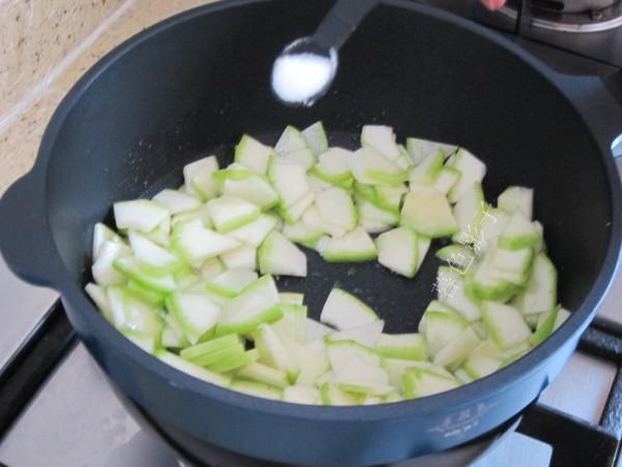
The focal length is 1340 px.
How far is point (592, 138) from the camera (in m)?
0.613
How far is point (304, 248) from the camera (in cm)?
70.6
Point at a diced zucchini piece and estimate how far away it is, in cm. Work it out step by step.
Position in the image: (193, 368)
Edge pixels: (154, 353), (228, 384)
Size in the image = √((228 - 154)² + (384 - 353)²) = 80 px
Real size ≈ 3.7 cm
Distance = focal length · real size / size in the image = 1340 · 3.7 / 80 = 62.0 cm
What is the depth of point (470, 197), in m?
0.710
